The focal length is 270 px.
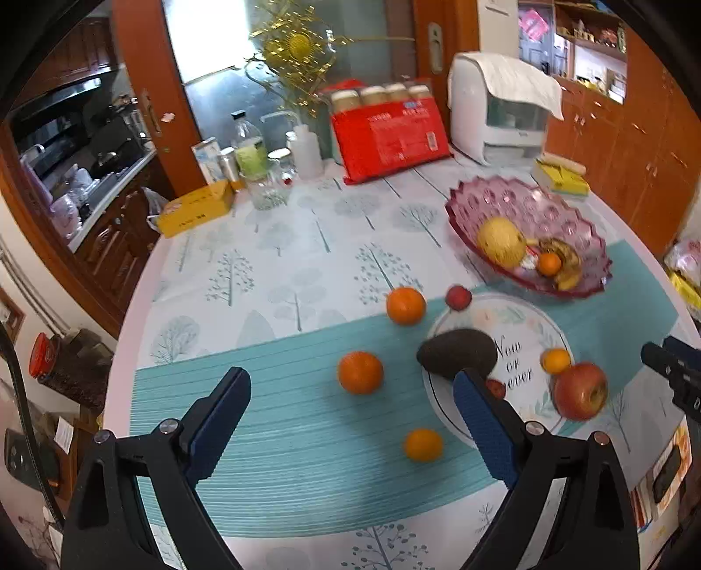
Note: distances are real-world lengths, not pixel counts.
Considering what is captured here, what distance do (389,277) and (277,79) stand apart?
1.878 feet

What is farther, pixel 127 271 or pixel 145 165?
pixel 145 165

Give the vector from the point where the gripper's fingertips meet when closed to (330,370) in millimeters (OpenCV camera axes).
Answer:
(-20, 45, 158)

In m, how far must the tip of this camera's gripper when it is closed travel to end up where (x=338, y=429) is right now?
0.15

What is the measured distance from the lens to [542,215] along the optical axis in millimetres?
369

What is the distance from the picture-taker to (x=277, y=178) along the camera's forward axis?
489mm

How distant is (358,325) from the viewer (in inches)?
12.60

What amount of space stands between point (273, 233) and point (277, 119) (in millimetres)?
313

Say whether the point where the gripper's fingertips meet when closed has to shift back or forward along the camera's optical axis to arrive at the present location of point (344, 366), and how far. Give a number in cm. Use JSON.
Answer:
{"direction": "forward", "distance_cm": 12.1}

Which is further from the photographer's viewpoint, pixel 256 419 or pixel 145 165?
pixel 145 165

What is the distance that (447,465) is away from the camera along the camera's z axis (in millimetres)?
208

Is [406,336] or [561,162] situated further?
[561,162]

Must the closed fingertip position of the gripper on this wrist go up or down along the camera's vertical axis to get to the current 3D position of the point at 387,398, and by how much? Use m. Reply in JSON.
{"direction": "down", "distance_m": 0.068}

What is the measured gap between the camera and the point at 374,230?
428mm

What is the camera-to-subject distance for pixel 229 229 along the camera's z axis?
490mm

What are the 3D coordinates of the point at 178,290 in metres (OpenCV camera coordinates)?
(-0.295, -0.013, 0.401)

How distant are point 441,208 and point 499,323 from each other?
25.0cm

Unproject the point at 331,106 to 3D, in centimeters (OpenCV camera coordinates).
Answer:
(-3.3, -37.8, 43.6)

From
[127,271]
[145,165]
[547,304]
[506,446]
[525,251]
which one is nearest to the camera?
[506,446]

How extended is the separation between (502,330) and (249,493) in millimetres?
338

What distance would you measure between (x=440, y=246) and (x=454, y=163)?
0.33 metres

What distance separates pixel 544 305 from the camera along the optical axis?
30.0 centimetres

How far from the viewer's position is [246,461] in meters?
0.23

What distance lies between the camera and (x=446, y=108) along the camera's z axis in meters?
0.57

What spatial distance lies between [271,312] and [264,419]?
142 millimetres

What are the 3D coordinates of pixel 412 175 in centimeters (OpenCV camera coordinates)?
(13.9, -26.8, 54.0)

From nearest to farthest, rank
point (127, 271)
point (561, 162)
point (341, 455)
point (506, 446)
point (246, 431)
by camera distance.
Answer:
1. point (506, 446)
2. point (341, 455)
3. point (246, 431)
4. point (561, 162)
5. point (127, 271)
